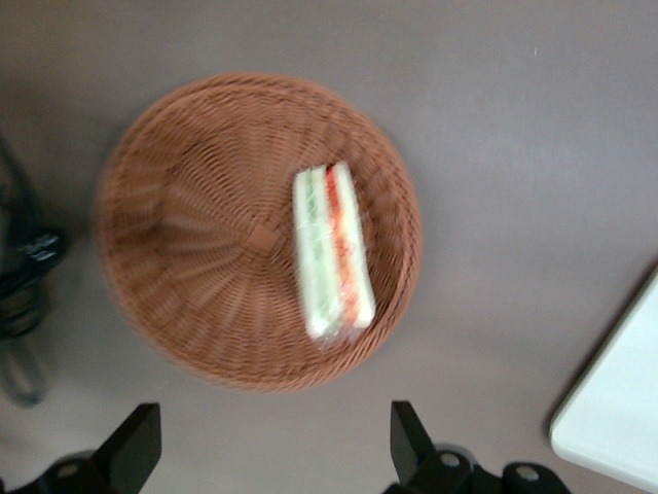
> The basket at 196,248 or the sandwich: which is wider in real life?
The basket.
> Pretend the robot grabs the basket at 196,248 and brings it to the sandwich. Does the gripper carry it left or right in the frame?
Right.
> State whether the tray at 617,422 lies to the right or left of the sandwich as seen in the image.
Right.
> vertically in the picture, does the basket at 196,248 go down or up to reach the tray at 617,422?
Down.
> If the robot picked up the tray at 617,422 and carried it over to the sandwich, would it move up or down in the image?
Up.
